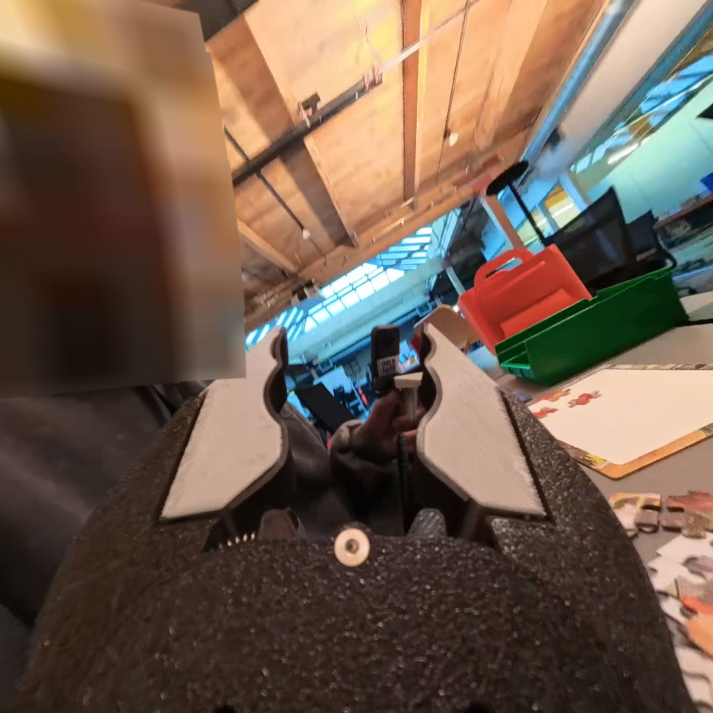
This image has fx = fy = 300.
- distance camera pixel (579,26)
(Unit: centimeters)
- approx. 365 cm
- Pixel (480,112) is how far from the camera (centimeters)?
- approx. 425 cm
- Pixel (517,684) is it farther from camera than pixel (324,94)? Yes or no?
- no
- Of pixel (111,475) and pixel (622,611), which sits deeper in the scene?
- pixel (111,475)
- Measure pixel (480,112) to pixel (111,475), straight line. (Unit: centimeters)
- approx. 570 cm
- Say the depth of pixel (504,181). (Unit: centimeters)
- approx. 278 cm
